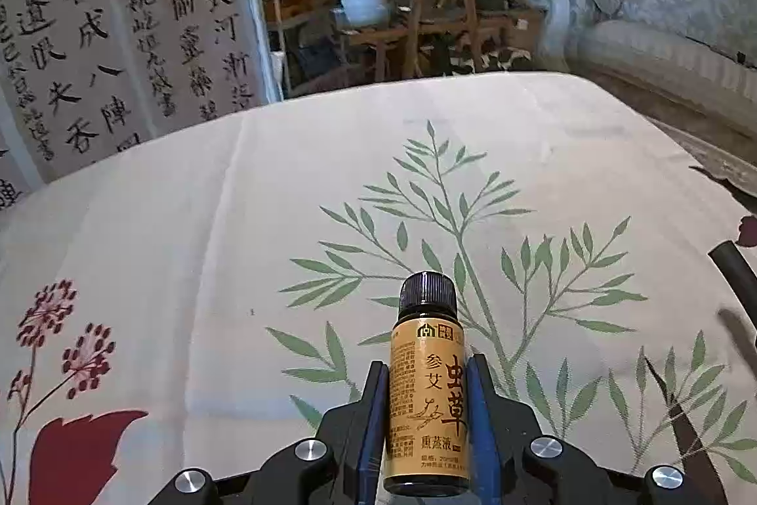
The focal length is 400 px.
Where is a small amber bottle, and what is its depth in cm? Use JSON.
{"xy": [426, 446], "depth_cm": 9.5}
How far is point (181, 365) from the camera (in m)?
0.14
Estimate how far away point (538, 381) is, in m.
0.14
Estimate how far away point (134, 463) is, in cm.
11.2
